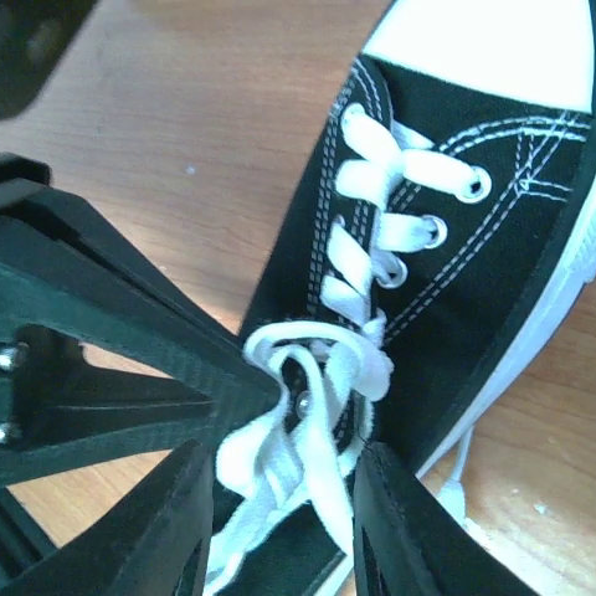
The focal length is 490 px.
Please report the left/right offset of the shoe at pixel <462, 195> from the gripper.

4.6 centimetres right

How far forward must the end effector still travel before its fingertips draw even with the shoe at pixel <462, 195>?

About 5.7 centimetres

Homework: given the wrist camera view, must the robot's hand move up or down to point directly at the shoe at pixel <462, 195>?

Up

